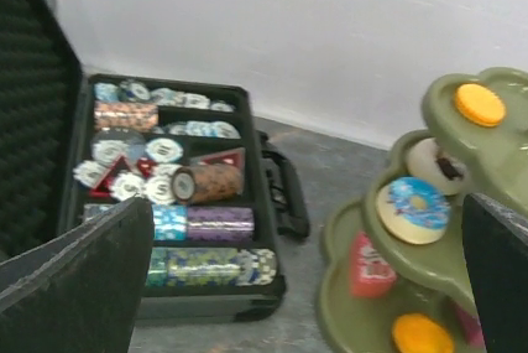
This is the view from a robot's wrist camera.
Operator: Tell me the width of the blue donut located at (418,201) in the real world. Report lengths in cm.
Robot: 6.3 centimetres.
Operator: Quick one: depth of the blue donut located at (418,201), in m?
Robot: 0.503 metres.
